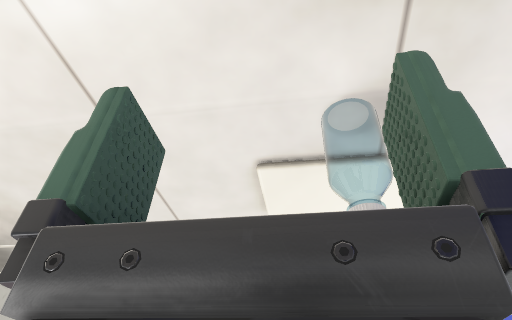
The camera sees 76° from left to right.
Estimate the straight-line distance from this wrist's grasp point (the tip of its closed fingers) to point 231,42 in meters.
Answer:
0.17

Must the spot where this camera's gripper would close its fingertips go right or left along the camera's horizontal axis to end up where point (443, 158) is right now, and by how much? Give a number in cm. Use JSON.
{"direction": "right", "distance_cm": 4.3}

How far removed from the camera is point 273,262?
6.2 cm

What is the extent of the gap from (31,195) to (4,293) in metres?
0.29

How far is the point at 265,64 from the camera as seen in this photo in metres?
0.30

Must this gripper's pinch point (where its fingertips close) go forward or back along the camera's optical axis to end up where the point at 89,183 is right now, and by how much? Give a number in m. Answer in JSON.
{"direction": "back", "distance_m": 0.033}

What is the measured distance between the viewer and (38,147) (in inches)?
15.85

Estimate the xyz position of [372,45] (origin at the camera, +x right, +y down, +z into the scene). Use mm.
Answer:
(99, -97, 278)

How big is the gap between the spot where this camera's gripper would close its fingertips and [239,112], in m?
0.22

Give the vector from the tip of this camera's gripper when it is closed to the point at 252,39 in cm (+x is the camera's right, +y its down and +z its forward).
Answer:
(-0.5, -8.2, 14.8)

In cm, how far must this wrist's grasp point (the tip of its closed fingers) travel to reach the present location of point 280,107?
21.0

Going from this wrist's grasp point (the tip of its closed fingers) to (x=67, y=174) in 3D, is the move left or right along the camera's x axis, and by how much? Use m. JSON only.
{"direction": "left", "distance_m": 0.058}

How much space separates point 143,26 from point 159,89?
0.216 ft

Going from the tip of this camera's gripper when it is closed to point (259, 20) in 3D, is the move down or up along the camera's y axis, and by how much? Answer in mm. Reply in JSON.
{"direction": "up", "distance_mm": 93}

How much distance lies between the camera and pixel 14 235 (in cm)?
8.5

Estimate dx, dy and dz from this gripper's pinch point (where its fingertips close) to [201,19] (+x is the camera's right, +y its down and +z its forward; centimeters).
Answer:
(-4.7, -9.4, 13.7)

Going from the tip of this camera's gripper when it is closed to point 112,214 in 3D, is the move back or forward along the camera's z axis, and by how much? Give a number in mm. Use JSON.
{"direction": "back", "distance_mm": 24}

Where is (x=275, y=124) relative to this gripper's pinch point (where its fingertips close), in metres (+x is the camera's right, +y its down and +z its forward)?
(0.019, -0.018, 0.226)

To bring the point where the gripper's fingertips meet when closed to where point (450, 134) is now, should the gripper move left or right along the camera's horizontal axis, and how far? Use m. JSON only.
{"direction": "right", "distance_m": 0.046}

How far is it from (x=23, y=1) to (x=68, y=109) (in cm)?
11.6
